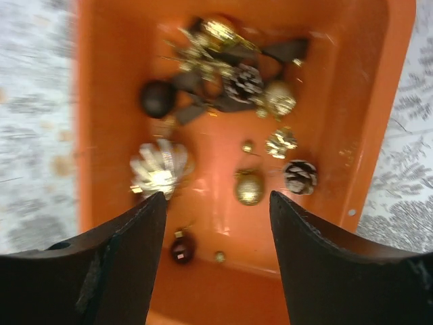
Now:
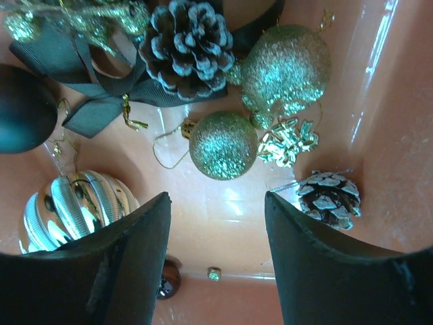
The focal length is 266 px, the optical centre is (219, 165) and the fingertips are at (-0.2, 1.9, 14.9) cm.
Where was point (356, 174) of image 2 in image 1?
[315, 164]
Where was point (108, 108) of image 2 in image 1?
[199, 109]
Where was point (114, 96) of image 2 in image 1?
[204, 103]
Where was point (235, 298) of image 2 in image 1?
[232, 278]
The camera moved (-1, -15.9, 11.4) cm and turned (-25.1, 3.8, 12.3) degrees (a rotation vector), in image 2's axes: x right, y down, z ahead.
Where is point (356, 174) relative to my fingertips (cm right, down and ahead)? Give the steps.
In image 1: (315, 164)
Lens distortion: small
Without the rotation = (315, 164) rotated by (25.1, -3.8, -12.3) degrees = (290, 20)
Shift in y = 20 − 174 = -154 px
Pixels from centre = 20 − 165 = -145 px
Depth = (focal length × move down − pixels from centre × move ahead) / shift = (266 × (-15.9) − (-145) × 11.4) / (-154) = (-4229.4 − (-1653)) / (-154) = -2576.4 / (-154) = 16.7 cm
Right of the camera = (x − centre x) × depth / focal length = (356 − 219) × 16.7 / 266 = 8.6 cm
Down from the camera = (y − centre y) × depth / focal length = (174 − 165) × 16.7 / 266 = 0.6 cm
From the fingertips = (right, down, depth) − fingertips = (8.6, 0.6, 16.7) − (-0.2, 1.9, 14.9) = (8.8, -1.3, 1.8) cm
Between the fingers? no
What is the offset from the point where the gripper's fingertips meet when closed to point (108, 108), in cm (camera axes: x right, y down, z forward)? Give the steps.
In image 1: (199, 109)
Lens distortion: small
Without the rotation = (199, 109) rotated by (25.1, -3.8, -12.3) degrees = (146, -26)
Shift in y = -26 − 108 = -134 px
Pixels from centre = -26 − 165 = -191 px
Depth = (focal length × move down − pixels from centre × move ahead) / shift = (266 × (-15.9) − (-191) × 11.4) / (-134) = (-4229.4 − (-2177.4)) / (-134) = -2052 / (-134) = 15.3 cm
Right of the camera = (x − centre x) × depth / focal length = (108 − 219) × 15.3 / 266 = -6.4 cm
Down from the camera = (y − centre y) × depth / focal length = (108 − 165) × 15.3 / 266 = -3.3 cm
From the fingertips = (right, down, depth) − fingertips = (-6.4, -3.3, 15.3) − (-0.2, 1.9, 14.9) = (-6.2, -5.2, 0.4) cm
Between the fingers? no
